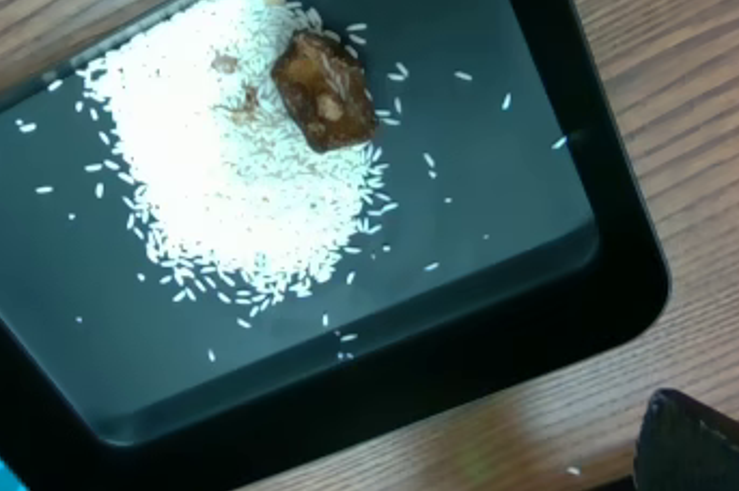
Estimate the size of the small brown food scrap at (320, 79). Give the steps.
Real size ~ 4.4 cm
Opposite edges: (298, 32), (351, 145)
Size in pixels = sqrt((351 - 298)**2 + (145 - 32)**2) = 125 px
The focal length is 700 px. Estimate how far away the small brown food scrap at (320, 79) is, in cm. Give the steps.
Depth = focal length * real size / size in pixels = 700 * 4.4 / 125 = 24.6 cm
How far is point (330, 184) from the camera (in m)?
0.277
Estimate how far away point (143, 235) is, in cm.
28.9
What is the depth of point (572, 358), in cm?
27.0
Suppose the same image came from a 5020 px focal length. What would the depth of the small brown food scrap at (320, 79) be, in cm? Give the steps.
Depth = focal length * real size / size in pixels = 5020 * 4.4 / 125 = 176.7 cm
